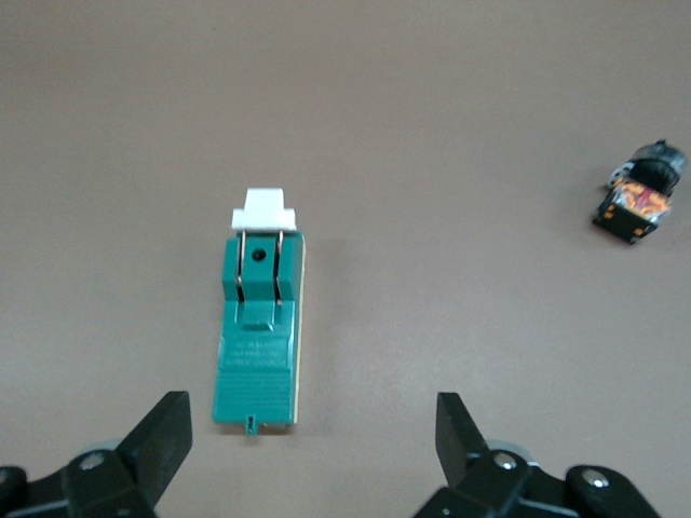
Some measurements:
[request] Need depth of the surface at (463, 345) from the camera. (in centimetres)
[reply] ~27 cm
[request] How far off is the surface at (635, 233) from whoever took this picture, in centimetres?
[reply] ~29 cm
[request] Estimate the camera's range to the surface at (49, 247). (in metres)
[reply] ~0.30 m
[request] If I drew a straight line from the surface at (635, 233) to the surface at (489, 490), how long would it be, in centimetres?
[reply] ~27 cm
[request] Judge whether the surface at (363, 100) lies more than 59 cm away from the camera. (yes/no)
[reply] No
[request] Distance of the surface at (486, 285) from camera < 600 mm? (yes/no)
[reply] Yes
